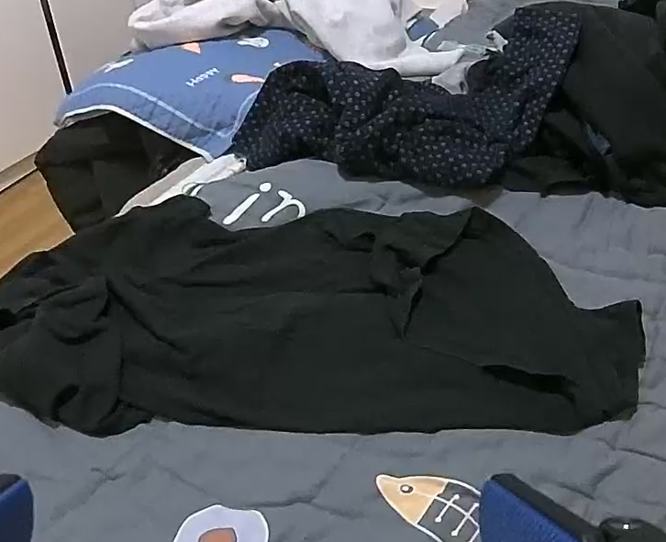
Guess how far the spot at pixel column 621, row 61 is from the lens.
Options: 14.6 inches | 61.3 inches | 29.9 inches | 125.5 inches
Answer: 29.9 inches
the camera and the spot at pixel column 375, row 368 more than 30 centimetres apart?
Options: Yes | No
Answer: Yes
